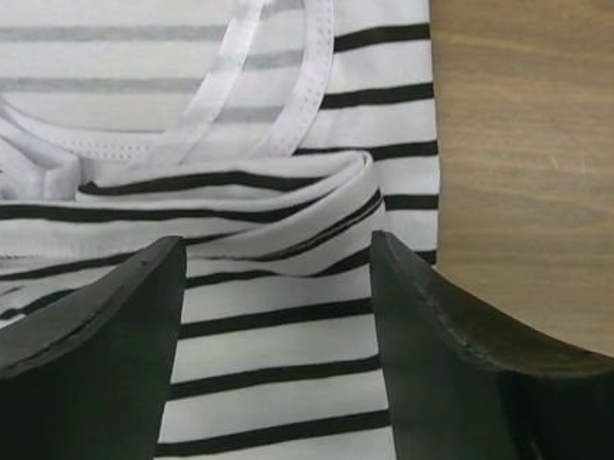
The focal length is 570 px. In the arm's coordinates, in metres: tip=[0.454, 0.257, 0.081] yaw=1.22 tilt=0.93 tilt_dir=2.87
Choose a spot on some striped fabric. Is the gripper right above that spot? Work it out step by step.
Striped fabric: pixel (135, 36)
Where the gripper would land: (292, 238)
Error right in the picture ≈ -0.056 m
Error up in the picture ≈ 0.071 m
Picture right, in the arm's axes = (cos(yaw), sin(yaw)) = (cos(1.22), sin(1.22)) = (0.344, 0.939)
Picture up, in the arm's axes = (-sin(yaw), cos(yaw)) = (-0.939, 0.344)
Move = error right × picture right + error up × picture up = -0.056 × (0.344, 0.939) + 0.071 × (-0.939, 0.344) = (-0.086, -0.028) m
Goal = tip + move = (0.454, 0.257) + (-0.086, -0.028) = (0.368, 0.229) m
Length of the move = √((-0.086)² + (-0.028)²) = 0.090 m
Lined up (within 0.02 m)? 0.090 ≥ 0.02, so no
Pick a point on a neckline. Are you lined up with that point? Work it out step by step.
Neckline: pixel (29, 148)
Where the gripper would land: (292, 238)
Error right in the picture ≈ -0.095 m
Error up in the picture ≈ 0.032 m
Picture right, in the arm's axes = (cos(yaw), sin(yaw)) = (cos(1.22), sin(1.22)) = (0.344, 0.939)
Picture up, in the arm's axes = (-sin(yaw), cos(yaw)) = (-0.939, 0.344)
Move = error right × picture right + error up × picture up = -0.095 × (0.344, 0.939) + 0.032 × (-0.939, 0.344) = (-0.063, -0.078) m
Goal = tip + move = (0.454, 0.257) + (-0.063, -0.078) = (0.391, 0.179) m
Length of the move = √((-0.063)² + (-0.078)²) = 0.100 m
Lined up (within 0.02 m)? 0.100 ≥ 0.02, so no
